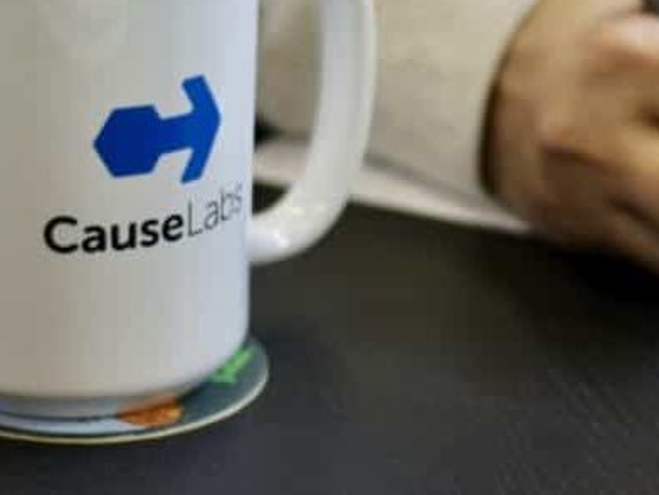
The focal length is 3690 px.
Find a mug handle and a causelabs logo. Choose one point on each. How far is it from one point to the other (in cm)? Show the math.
Mug handle: at (335, 78), depth ≈ 85.8 cm
Causelabs logo: at (142, 159), depth ≈ 78.9 cm
Offset across the image ≈ 4.0 cm
Depth offset = 85.8 − 78.9 = 6.9 cm
Straight-line distance = √(offset across the image² + depth offset²) = √(4.0² + 6.9²) = 8.0 cm
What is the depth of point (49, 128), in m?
0.783
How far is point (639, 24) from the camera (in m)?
0.912
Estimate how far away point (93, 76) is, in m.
0.782
